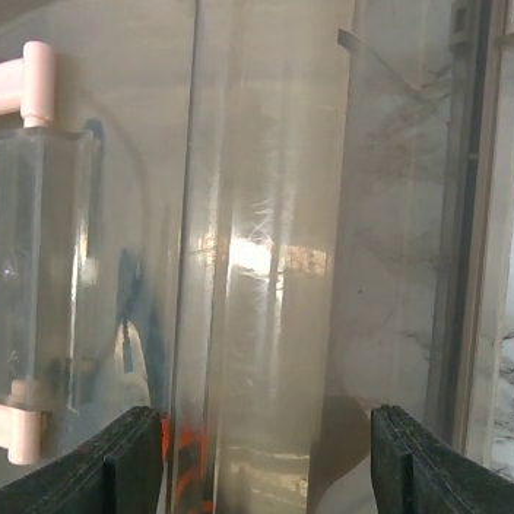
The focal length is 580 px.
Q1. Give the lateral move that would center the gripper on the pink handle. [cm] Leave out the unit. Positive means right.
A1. -7.6

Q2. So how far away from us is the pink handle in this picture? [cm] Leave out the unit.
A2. 17.0

